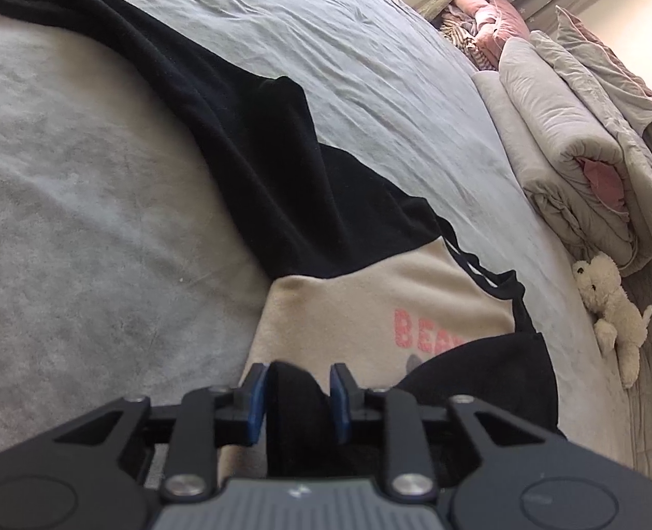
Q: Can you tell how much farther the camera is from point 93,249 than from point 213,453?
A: 3.4 inches.
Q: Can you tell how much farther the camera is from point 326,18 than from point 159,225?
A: 12.7 inches.
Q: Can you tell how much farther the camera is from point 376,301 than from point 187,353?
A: 3.5 inches.
